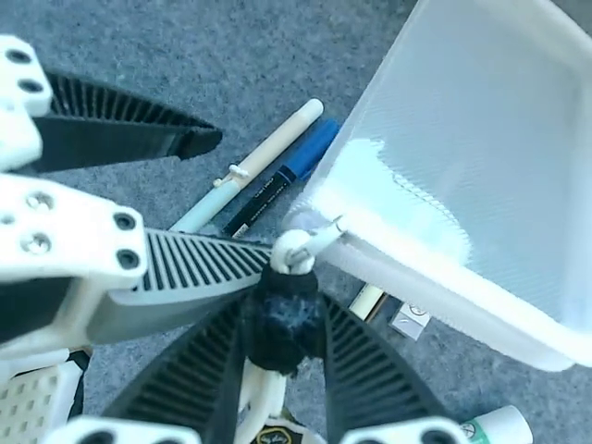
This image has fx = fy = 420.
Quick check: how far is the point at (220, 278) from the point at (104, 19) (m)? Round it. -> Approx. 0.25 m.
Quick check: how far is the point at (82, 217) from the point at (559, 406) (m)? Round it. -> Approx. 0.25 m.
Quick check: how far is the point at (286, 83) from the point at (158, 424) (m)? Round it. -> Approx. 0.23 m.
